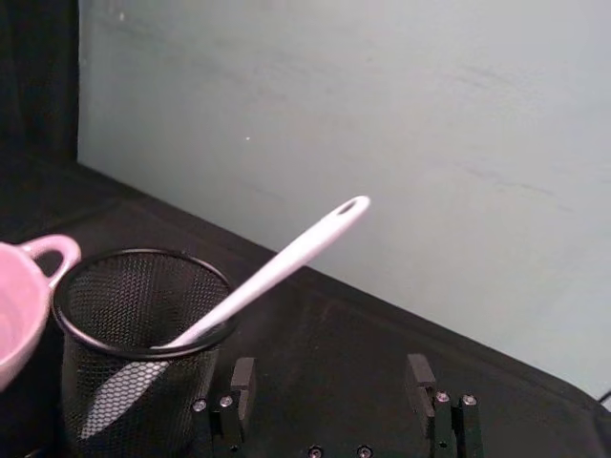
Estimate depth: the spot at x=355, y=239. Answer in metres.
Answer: approximately 0.771 m
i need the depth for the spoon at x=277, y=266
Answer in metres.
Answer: approximately 0.179 m
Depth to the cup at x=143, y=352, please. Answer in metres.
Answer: approximately 0.155 m
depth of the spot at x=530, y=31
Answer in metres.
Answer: approximately 0.568 m
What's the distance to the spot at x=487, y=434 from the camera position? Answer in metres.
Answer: approximately 0.314 m
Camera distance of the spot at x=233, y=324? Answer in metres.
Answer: approximately 0.188 m
